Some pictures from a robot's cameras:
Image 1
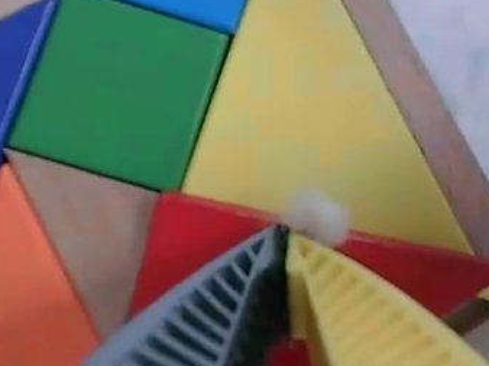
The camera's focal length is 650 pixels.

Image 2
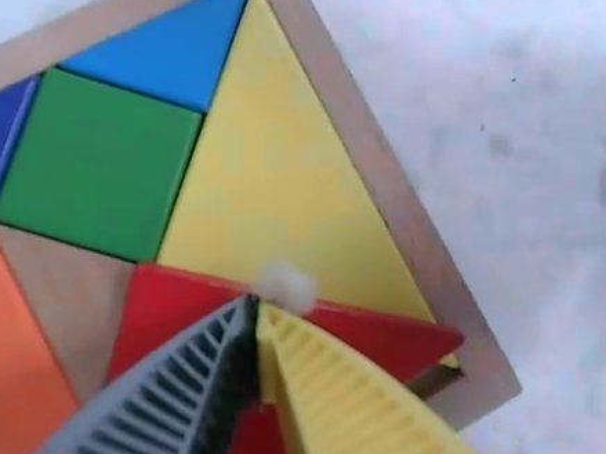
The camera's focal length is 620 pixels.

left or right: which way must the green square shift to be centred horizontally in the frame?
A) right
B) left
A)
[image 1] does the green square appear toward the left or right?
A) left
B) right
A)
